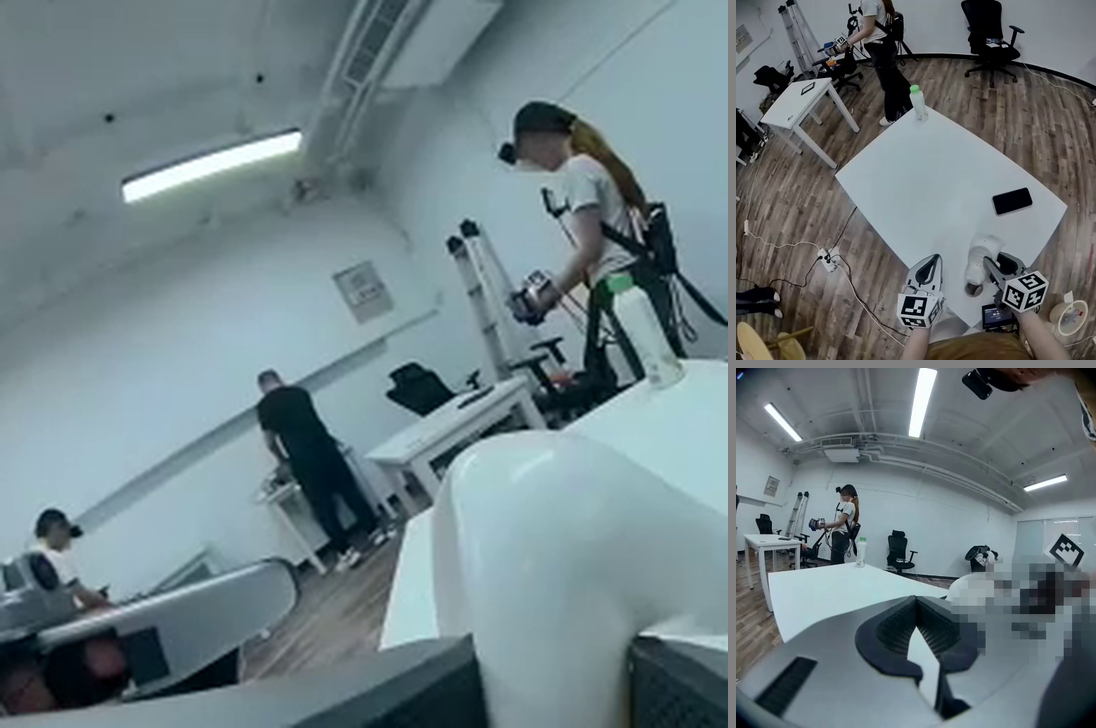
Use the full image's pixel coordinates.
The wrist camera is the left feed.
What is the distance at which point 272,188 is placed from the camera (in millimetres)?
4413

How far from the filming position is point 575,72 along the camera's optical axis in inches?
99.76

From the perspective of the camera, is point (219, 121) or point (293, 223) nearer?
point (219, 121)

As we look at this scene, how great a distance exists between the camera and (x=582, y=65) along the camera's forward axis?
247.8 centimetres

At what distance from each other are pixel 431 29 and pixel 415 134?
5.025ft

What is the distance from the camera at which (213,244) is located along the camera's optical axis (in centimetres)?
447.0

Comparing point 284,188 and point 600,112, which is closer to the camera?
point 600,112

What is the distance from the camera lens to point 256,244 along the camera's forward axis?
456.5cm

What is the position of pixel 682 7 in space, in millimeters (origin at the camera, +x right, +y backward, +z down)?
(1470, -1762, -2013)

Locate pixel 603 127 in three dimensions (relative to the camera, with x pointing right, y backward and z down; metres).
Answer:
(1.387, -2.525, -1.568)

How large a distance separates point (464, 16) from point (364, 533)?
3.83 meters

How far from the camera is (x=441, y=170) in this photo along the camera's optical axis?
13.464 feet

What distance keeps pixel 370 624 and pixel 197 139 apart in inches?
141.40

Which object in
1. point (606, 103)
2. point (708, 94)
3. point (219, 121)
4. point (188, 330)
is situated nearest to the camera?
point (708, 94)

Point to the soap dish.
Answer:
[573,517]

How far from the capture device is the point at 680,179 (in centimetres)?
219.1

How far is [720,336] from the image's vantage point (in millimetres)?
2326

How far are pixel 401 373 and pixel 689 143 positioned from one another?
8.824 feet
